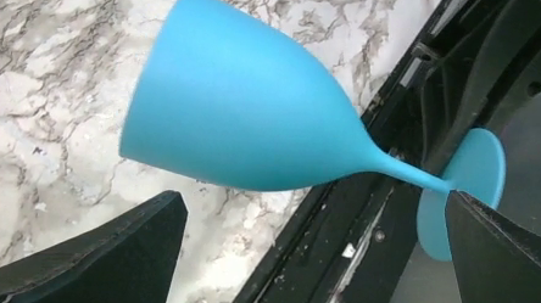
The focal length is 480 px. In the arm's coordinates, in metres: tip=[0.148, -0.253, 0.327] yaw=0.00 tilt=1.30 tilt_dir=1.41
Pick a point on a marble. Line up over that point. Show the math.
Marble: at (46, 37)
Spot straight below the gripper: (143, 283)
Error right in the image ~ -0.112 m
Error up in the image ~ 0.205 m
Image right, in the arm's axes = (cos(yaw), sin(yaw)) = (cos(0.00), sin(0.00)) = (1.000, 0.000)
Image up, in the arm's axes = (-sin(yaw), cos(yaw)) = (0.000, 1.000)
Move = error right * image right + error up * image up = -0.112 * (1.000, 0.000) + 0.205 * (0.000, 1.000) = (-0.112, 0.205) m
Goal = tip + move = (0.148, -0.253) + (-0.112, 0.205) = (0.036, -0.048) m
Distance to move = sqrt((-0.112)**2 + 0.205**2) = 0.234 m
Lined up to begin with (within 0.02 m)? 0.234 >= 0.02, so no
